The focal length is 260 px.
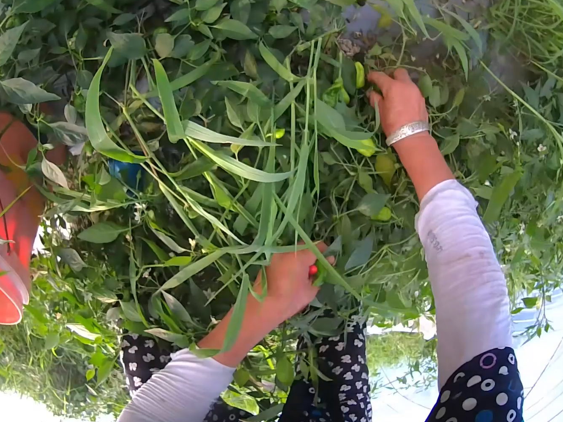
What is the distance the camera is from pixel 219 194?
0.832 feet

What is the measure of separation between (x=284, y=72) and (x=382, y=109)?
15.3 cm

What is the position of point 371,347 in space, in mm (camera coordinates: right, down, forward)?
(594, 890, 1455)

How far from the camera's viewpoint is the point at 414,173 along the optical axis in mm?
286

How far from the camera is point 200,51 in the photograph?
0.808 feet

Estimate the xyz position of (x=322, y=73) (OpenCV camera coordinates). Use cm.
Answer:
(7.0, -22.3, 37.9)

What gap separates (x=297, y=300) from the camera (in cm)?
28.1

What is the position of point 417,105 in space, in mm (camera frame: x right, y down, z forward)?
(180, -136, 286)

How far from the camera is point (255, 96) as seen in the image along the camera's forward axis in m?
0.233

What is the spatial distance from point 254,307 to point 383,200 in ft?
0.656

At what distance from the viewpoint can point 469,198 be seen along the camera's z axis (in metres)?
0.241

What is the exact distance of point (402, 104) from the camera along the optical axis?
289mm

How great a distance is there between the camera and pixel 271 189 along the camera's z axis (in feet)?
0.772

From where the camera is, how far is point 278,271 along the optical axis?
28.1 centimetres

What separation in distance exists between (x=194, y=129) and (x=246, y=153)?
10.1 centimetres

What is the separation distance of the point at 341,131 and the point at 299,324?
0.262 meters
